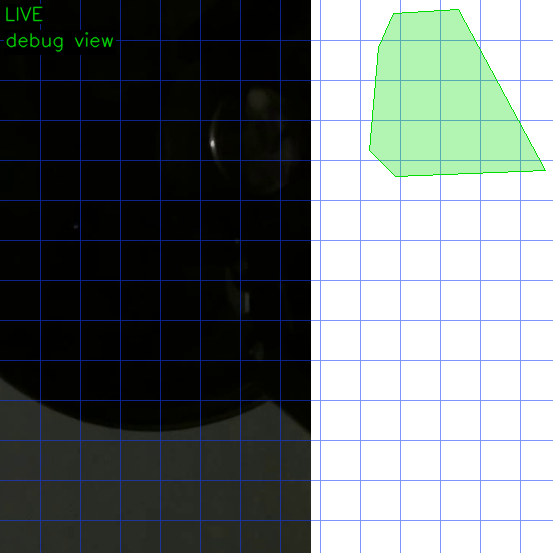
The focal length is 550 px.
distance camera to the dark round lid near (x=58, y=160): 17.8 centimeters
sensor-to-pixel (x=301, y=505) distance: 38.7 centimeters
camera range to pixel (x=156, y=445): 33.8 centimeters
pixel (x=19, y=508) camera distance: 30.9 centimeters
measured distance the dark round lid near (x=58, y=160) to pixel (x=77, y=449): 19.7 centimeters
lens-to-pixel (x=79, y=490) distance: 32.2 centimeters
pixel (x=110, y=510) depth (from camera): 33.1 centimeters
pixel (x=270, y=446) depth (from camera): 37.1 centimeters
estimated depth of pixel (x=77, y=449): 31.9 centimeters
